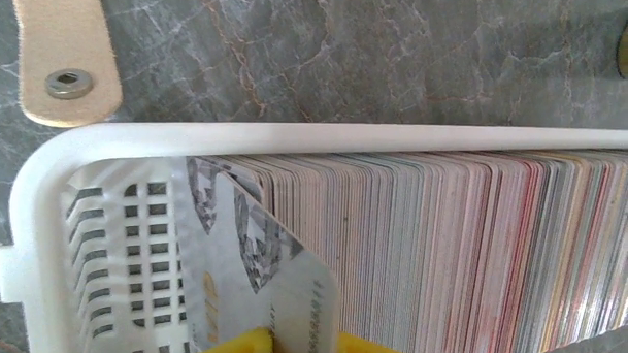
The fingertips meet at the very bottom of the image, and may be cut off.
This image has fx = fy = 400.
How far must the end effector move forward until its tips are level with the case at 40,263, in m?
0.009 meters.
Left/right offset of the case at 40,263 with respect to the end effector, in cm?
Left: 6.2 centimeters.
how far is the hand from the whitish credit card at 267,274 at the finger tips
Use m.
0.023 meters.
